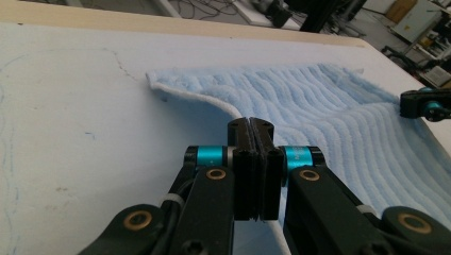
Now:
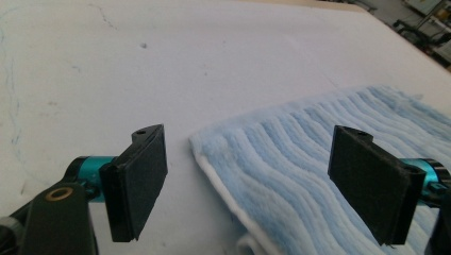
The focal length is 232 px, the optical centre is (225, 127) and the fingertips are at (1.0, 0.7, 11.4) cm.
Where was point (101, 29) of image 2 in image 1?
[116, 79]
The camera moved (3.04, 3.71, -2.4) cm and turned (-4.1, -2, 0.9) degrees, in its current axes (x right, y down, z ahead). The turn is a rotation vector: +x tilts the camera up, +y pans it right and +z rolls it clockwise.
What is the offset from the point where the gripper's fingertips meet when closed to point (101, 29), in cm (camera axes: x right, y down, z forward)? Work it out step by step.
Same point in image 1: (116, 79)
Lens distortion: small
Without the rotation = (116, 79) rotated by (4.1, 2, -0.9) degrees = (123, 64)
Disparity in y = 64 - 29 = 35 px
Pixels from centre = 64 - 127 = -63 px
Depth = (focal length * move down - pixels from centre * move ahead) / disparity = (232 * 3.71 - (-63) * (-2.4)) / 35 = (860.72 - 151.2) / 35 = 709.52 / 35 = 20.3 cm
Right of the camera ≈ -11.0 cm
Down from the camera ≈ -8.7 cm
Offset = (right, down, depth) - fingertips = (-11.0, -8.7, 20.3) - (1.0, 0.7, 11.4) = (-12.0, -9.4, 8.9) cm
Is that point where the fingertips would close? no
